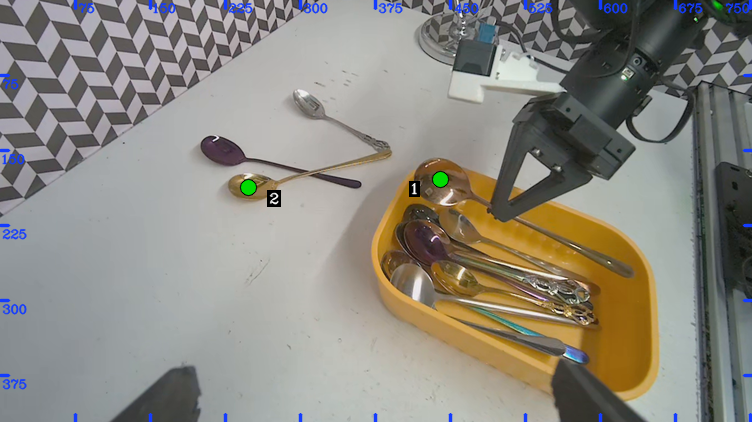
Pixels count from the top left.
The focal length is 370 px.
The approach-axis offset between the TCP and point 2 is 12.6 inches.
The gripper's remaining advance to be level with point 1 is 11.5 inches.
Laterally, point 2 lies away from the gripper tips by 4.7 inches to the left.
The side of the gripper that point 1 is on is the right.
